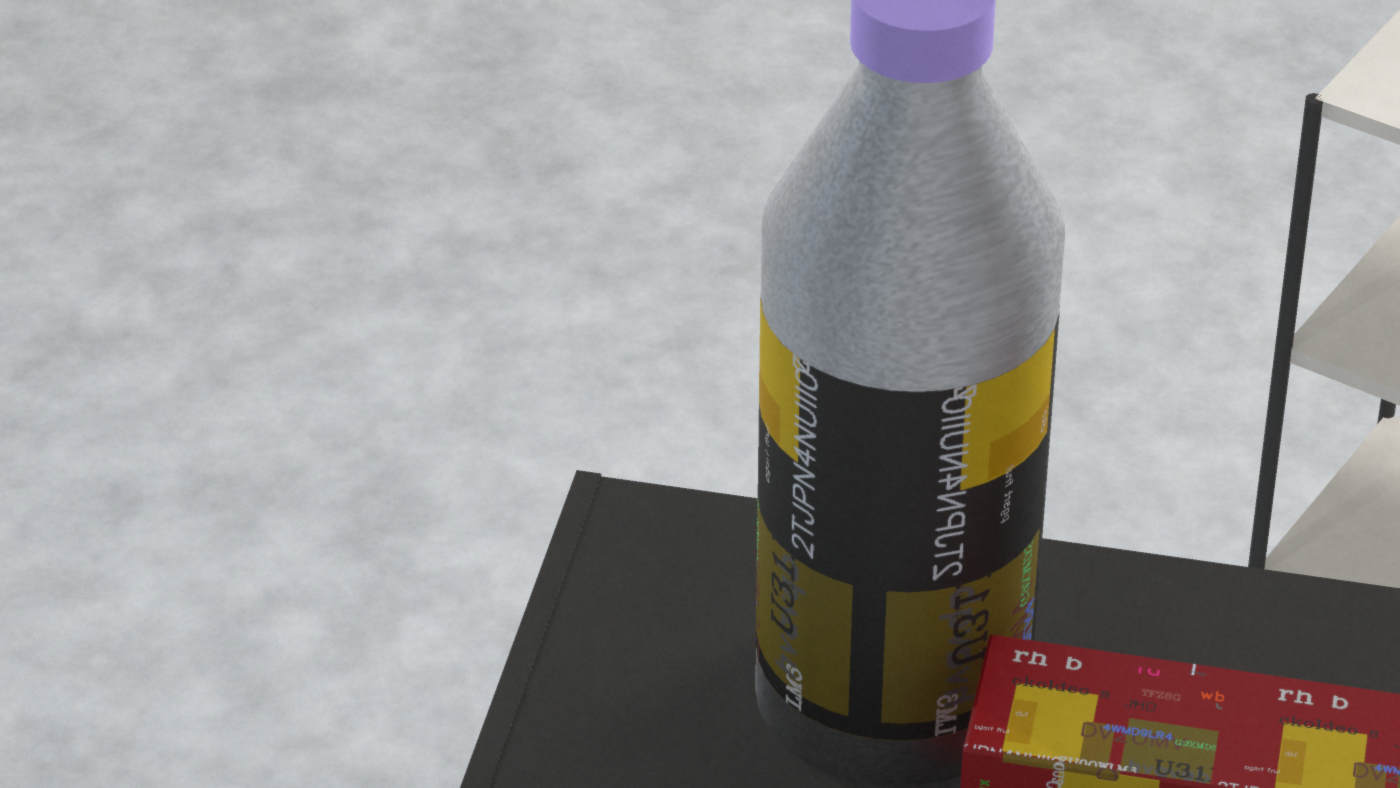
please estimate depth for the bottle at (902,401)
Use m.
0.82
How far is pixel (1219,252) from where the picture was taken in m?
3.30
Camera-wise, pixel (560,702) or pixel (419,520), which is closer?
pixel (560,702)
Is pixel (1080,150) less than 5 m away from where the picture was taken?
yes
Let me know whether pixel (748,492) is farther from the camera than 7 m.
no
